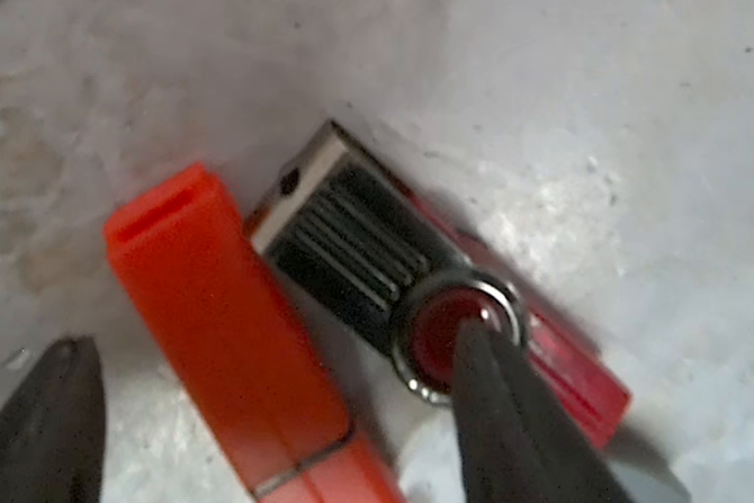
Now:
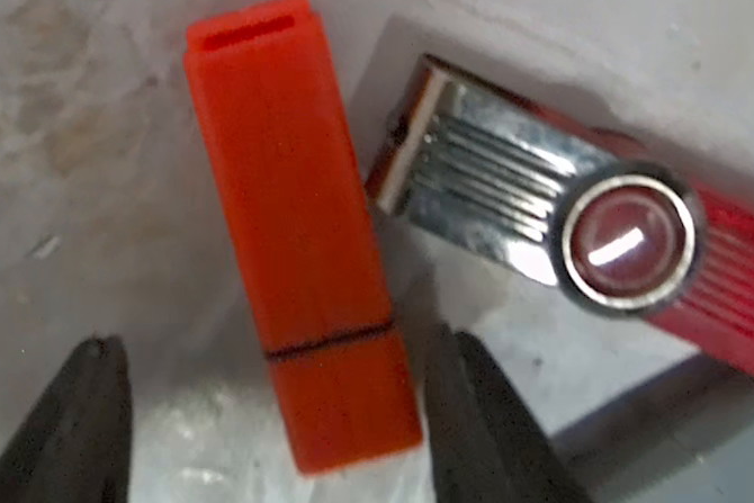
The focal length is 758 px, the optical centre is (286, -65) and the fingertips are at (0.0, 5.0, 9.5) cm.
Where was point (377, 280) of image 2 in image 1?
[329, 394]
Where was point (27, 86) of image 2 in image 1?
[4, 210]
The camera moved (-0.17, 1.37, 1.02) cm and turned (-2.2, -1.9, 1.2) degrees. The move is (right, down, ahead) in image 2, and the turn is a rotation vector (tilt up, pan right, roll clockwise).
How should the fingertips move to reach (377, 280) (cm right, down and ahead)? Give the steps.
Same point in image 1: (329, 394)
Lens distortion: small, but non-square pixels can throw off triangulation
Depth ≈ 8.8 cm
Right of the camera ≈ 1.1 cm
Down from the camera ≈ 3.7 cm
From the fingertips = (right, down, depth) - fingertips = (1.1, 3.7, 8.8) - (0.0, 5.0, 9.5) = (1.1, -1.3, -0.7) cm
Would the fingertips close on that exact spot? maybe
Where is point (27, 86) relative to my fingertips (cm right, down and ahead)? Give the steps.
Same point in image 1: (4, 210)
Lens distortion: small, but non-square pixels can throw off triangulation
Depth ≈ 9.3 cm
Right of the camera ≈ -3.2 cm
Down from the camera ≈ 1.7 cm
From the fingertips = (right, down, depth) - fingertips = (-3.2, 1.7, 9.3) - (0.0, 5.0, 9.5) = (-3.2, -3.3, -0.2) cm
Would the fingertips close on that exact spot? no
